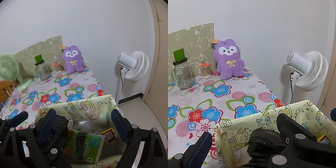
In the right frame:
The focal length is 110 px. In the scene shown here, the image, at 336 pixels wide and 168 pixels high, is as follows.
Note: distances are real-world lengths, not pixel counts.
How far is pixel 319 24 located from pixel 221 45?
82.7cm

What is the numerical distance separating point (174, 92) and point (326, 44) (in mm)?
1252

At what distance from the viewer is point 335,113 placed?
0.124 meters

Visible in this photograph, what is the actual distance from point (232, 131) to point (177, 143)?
0.189 metres

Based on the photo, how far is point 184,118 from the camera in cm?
30.6

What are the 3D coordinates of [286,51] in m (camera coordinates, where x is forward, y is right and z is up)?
(0.772, 0.246, 0.241)

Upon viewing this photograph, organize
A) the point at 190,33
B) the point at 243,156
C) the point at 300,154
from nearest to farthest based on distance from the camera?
1. the point at 300,154
2. the point at 243,156
3. the point at 190,33

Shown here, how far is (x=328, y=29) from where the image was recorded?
801 mm

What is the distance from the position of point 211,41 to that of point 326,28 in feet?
3.155

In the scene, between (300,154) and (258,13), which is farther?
(258,13)

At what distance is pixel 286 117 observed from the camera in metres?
0.098

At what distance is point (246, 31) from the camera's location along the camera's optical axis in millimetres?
612

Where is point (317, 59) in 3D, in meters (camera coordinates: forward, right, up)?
(0.608, 0.399, 0.166)

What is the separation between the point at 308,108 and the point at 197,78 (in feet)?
1.808

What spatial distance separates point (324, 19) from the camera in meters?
0.735

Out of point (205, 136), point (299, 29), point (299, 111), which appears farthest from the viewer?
point (299, 29)

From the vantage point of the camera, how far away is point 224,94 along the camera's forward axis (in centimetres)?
41.9

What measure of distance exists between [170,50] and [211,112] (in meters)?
0.452

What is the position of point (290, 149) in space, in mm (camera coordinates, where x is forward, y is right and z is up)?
(59, 25, -40)

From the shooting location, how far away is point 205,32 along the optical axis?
52.7cm

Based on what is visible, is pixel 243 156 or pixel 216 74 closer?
pixel 243 156

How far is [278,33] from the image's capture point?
2.249ft

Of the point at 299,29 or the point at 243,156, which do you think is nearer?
the point at 243,156
